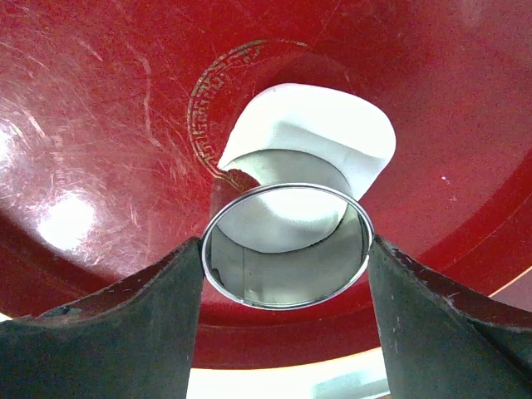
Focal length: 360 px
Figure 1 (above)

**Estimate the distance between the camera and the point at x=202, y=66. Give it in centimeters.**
12.9 centimeters

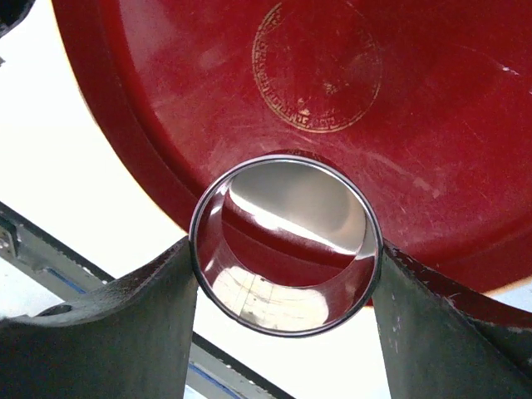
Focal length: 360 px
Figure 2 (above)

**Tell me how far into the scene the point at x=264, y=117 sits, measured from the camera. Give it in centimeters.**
21.4 centimeters

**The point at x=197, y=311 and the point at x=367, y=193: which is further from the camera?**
The point at x=197, y=311

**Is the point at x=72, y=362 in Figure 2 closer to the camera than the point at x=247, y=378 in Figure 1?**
Yes

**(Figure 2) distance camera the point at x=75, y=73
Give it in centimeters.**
22.8 centimeters

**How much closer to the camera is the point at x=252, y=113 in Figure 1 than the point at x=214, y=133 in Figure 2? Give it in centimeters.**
10.0 centimeters

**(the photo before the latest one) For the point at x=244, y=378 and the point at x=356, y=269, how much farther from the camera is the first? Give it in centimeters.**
13.3 centimeters

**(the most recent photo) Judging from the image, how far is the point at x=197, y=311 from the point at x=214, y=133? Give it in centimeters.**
22.8 centimeters

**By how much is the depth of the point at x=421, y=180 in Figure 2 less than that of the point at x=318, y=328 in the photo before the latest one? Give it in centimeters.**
3.8 centimeters

